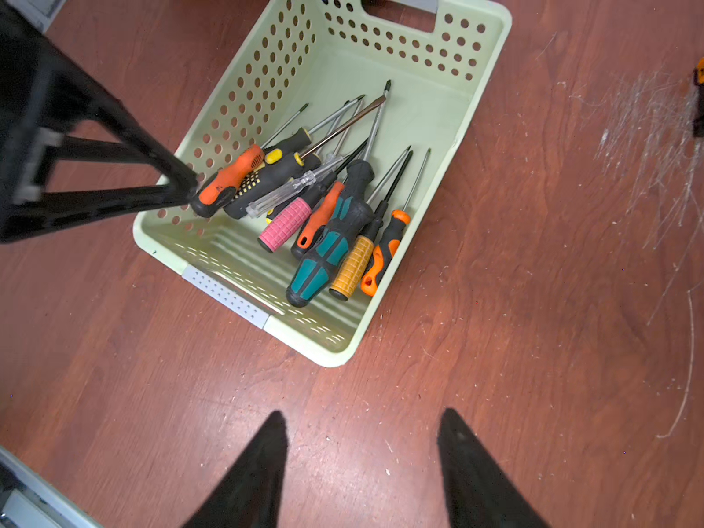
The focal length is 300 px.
[INFO] the orange-and-black screwdriver at (226, 181) z-depth (cm): 29.1
[INFO] the spot at (21, 264) z-depth (cm): 37.8
[INFO] the spot at (281, 442) z-depth (cm): 9.1
